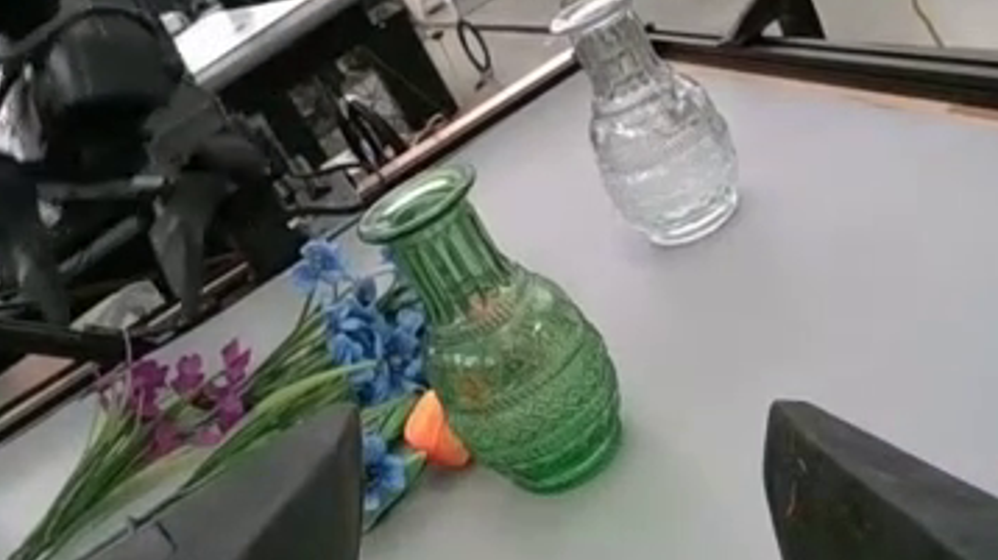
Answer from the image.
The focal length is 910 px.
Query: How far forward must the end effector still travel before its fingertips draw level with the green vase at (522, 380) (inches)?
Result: About 8.4in along the axis.
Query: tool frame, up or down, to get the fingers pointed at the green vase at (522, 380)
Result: You'd move down.
